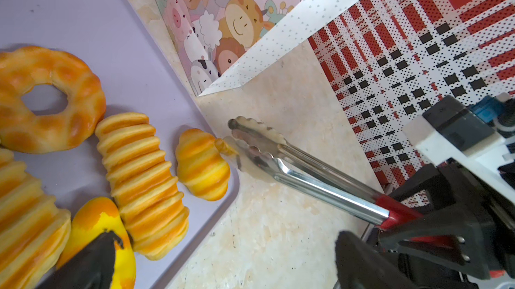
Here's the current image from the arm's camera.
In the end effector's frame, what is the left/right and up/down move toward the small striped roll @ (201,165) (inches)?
1.0 to the left, 3.5 down
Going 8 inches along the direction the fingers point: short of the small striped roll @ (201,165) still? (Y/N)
N
